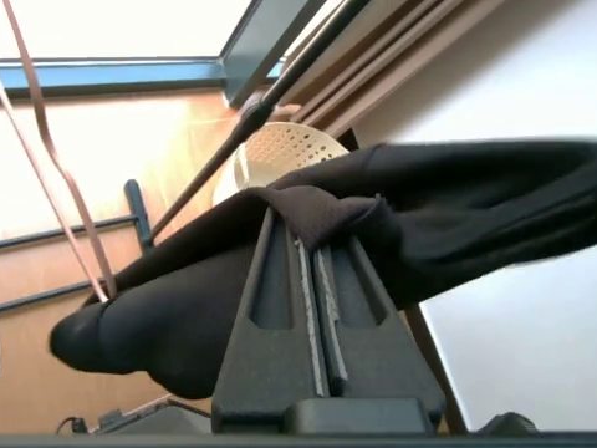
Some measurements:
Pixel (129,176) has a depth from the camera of 1.26m.
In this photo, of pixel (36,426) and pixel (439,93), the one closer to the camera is pixel (36,426).
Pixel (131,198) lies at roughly 1.22m from the camera.
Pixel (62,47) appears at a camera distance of 1.22m.
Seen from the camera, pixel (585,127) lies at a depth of 1.10m.
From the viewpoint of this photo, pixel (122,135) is 1.27m away.
